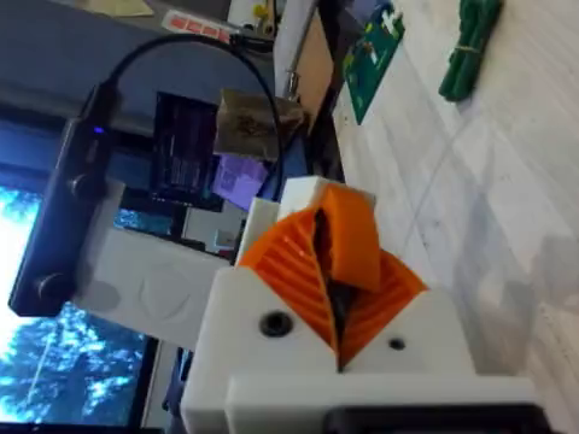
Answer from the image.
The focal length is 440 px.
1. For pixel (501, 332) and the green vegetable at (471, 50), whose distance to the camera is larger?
The green vegetable at (471, 50)
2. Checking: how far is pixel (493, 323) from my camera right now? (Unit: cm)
31.1 centimetres
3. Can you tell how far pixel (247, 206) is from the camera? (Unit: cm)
208.8 centimetres
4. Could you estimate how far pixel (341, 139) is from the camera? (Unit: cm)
75.7 centimetres
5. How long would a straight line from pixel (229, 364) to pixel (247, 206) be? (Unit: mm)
1968 millimetres
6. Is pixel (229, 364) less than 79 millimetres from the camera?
No
